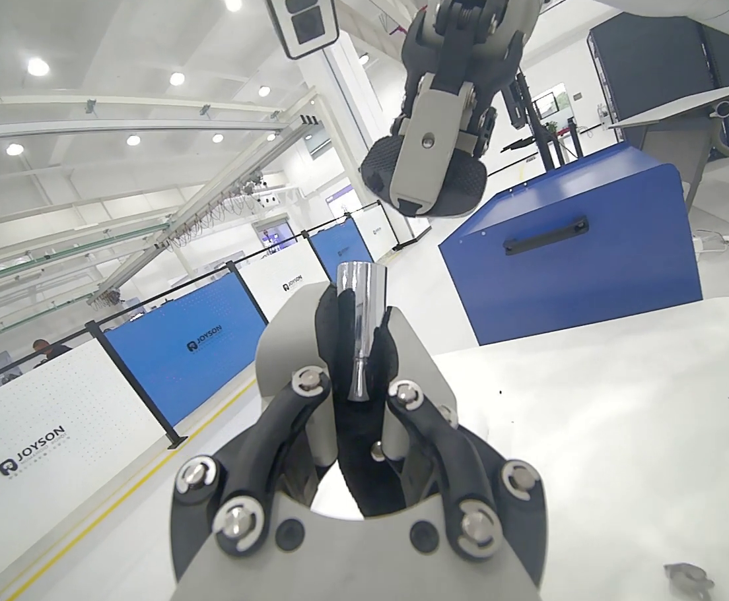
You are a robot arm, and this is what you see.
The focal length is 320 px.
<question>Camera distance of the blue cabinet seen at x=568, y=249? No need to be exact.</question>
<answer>Approx. 0.6 m.</answer>
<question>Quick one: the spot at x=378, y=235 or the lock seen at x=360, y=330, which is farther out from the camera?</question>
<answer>The spot at x=378, y=235.</answer>
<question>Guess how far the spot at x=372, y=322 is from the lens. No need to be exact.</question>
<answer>Approx. 0.1 m.</answer>
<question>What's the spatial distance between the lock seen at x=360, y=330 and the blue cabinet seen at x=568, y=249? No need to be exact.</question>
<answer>Approx. 0.6 m.</answer>
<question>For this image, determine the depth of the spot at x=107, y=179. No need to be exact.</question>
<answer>Approx. 5.0 m.</answer>
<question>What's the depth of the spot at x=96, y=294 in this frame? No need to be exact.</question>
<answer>Approx. 5.5 m.</answer>
